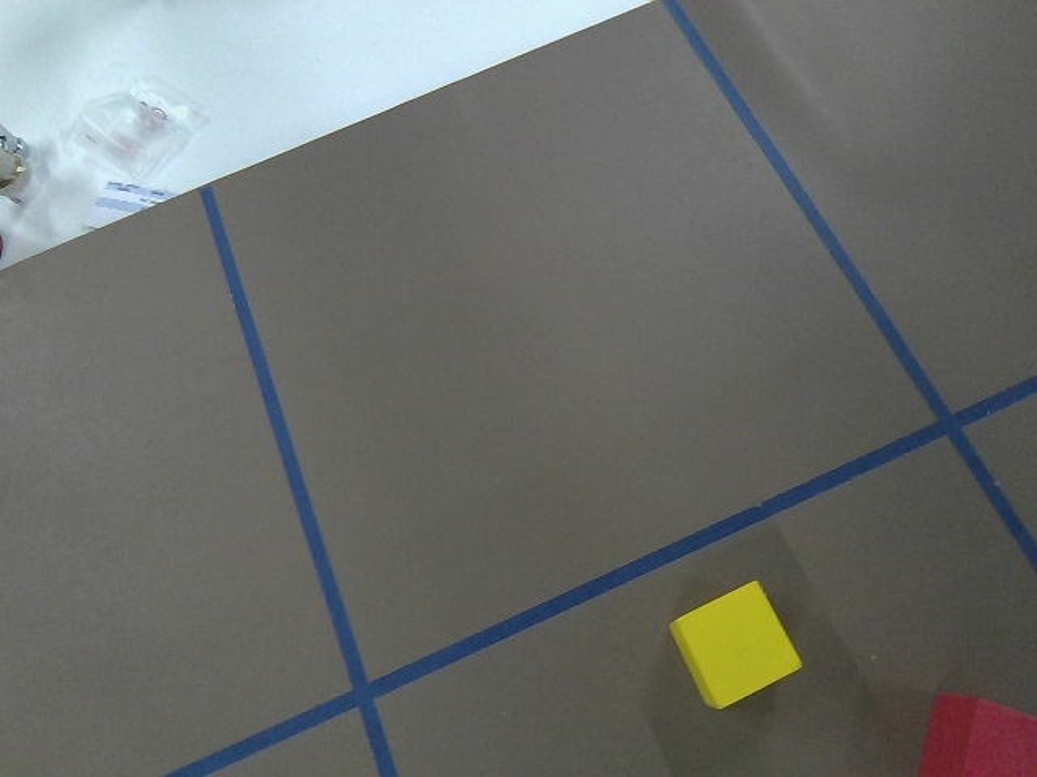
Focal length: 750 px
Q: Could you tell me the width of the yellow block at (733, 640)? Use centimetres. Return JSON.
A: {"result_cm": 5.4}
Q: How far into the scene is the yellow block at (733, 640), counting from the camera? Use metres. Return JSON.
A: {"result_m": 0.406}
